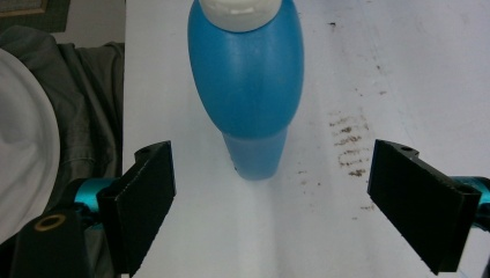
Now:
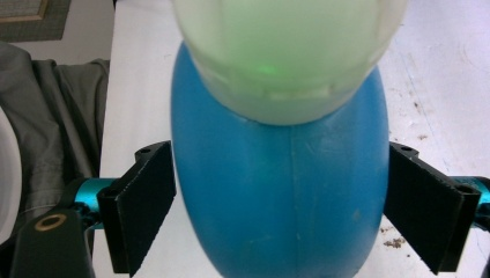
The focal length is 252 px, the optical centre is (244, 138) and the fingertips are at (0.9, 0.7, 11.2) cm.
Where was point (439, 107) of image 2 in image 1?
[397, 68]
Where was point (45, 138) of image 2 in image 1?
[74, 106]
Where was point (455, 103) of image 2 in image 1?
[411, 65]
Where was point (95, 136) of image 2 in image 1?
[113, 104]
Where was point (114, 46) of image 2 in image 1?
[128, 28]
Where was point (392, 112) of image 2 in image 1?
[359, 74]
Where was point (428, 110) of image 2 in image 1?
[388, 71]
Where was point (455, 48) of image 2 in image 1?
[413, 20]
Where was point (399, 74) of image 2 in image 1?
[365, 43]
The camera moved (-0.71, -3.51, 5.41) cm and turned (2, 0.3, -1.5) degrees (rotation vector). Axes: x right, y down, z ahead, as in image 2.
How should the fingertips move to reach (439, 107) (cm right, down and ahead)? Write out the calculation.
Match in image 1: (397, 68)
Lens distortion: small
Corrected for the turn = (397, 68) rotated by (-2, -0.3, 1.5) degrees = (396, 82)
Shift in x = 396 - 439 = -43 px
Pixels from centre = 396 - 244 = 152 px
Depth = (focal length * move right - pixels from centre * move ahead) / shift = (252 * (-0.71) - 152 * 5.41) / (-43) = (-178.92 - 822.32) / (-43) = -1001.24 / (-43) = 23.3 cm
Right of the camera: about 18.2 cm
Down from the camera: about -2.9 cm
Offset = (right, down, depth) - fingertips = (18.2, -2.9, 23.3) - (0.9, 0.7, 11.2) = (17.3, -3.6, 12.1) cm
Would the fingertips close on that exact spot? no
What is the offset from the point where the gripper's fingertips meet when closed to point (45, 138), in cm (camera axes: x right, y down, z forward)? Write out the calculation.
Match in image 1: (74, 106)
Lens distortion: small
Corrected for the turn = (74, 106) rotated by (-2, -0.3, 1.5) degrees = (74, 110)
Shift in x = 74 - 45 = 29 px
Pixels from centre = 74 - 244 = -170 px
Depth = (focal length * move right - pixels from centre * move ahead) / shift = (252 * (-0.71) - (-170) * 5.41) / 29 = (-178.92 - (-919.7)) / 29 = 740.78 / 29 = 25.5 cm
Right of the camera: about -20.4 cm
Down from the camera: about 0.0 cm
Offset = (right, down, depth) - fingertips = (-20.4, 0.0, 25.5) - (0.9, 0.7, 11.2) = (-21.3, -0.7, 14.3) cm
Would the fingertips close on that exact spot? no
